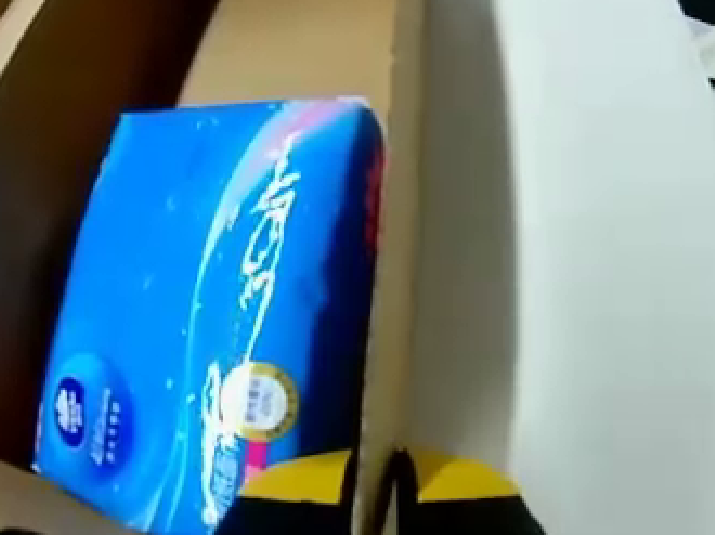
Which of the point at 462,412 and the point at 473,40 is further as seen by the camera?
the point at 473,40

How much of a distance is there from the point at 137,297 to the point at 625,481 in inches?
6.72

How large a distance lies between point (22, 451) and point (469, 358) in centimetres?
18.2

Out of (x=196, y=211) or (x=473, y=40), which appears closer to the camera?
(x=196, y=211)

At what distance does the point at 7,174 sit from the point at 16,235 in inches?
0.96

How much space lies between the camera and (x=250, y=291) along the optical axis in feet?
0.370

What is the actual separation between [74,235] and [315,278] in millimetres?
130

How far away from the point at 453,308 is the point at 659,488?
10.6 centimetres

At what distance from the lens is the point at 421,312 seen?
6.41 inches

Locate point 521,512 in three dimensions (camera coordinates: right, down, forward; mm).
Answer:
(31, 48, 75)

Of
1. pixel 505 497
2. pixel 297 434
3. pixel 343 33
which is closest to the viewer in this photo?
pixel 505 497

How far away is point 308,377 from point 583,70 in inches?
6.97

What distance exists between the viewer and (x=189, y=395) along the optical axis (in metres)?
0.107

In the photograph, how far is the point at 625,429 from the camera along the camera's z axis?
0.441 ft

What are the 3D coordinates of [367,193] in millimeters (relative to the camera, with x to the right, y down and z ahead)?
(3, -21, 128)

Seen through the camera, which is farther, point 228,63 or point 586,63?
point 228,63

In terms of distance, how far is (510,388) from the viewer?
0.148 m

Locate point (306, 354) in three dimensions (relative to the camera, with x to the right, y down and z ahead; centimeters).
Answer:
(-1.3, 2.1, 11.1)

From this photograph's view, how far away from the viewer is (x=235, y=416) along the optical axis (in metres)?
0.104

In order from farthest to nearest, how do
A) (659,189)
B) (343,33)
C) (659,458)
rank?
(343,33) > (659,189) > (659,458)

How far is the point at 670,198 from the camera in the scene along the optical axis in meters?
0.153

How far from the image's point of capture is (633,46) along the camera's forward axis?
0.175m

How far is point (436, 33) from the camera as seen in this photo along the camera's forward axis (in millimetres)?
199
